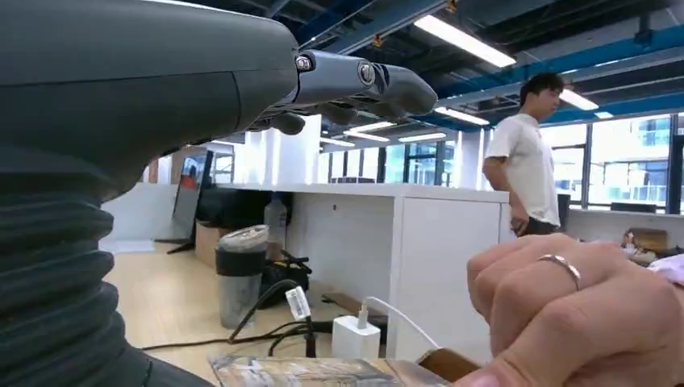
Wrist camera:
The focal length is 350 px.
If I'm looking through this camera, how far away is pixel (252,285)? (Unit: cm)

It's about 53.6 centimeters away.

